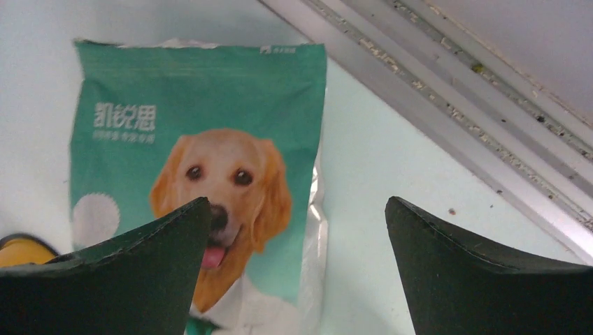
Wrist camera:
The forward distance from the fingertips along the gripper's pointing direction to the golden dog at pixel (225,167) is 5.5 centimetres.
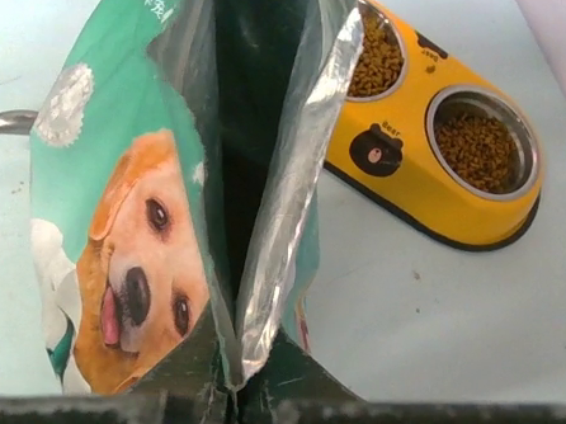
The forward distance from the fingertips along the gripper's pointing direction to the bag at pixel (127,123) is 8.5 centimetres.
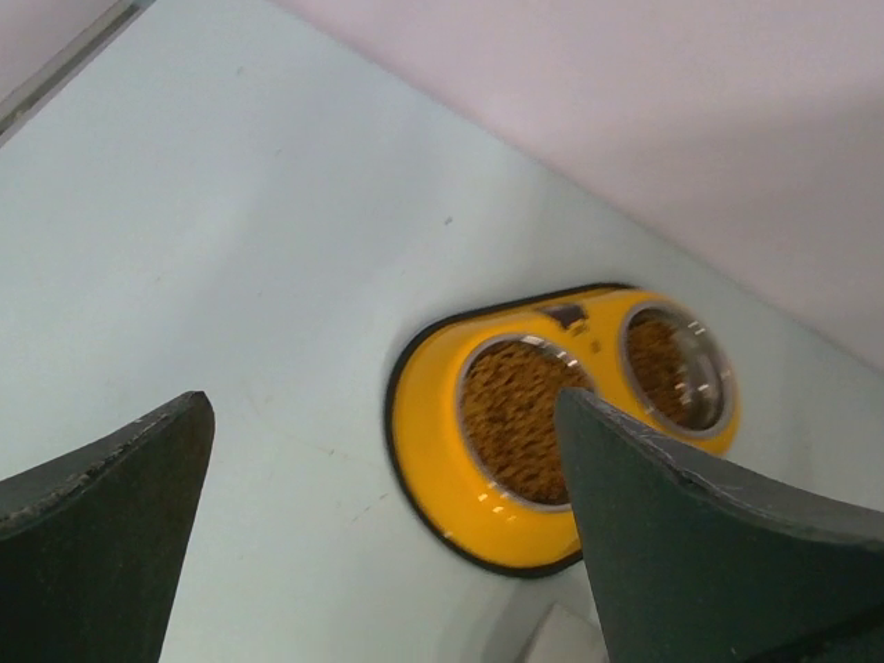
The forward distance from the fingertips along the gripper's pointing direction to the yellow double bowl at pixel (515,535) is 7.9 centimetres.
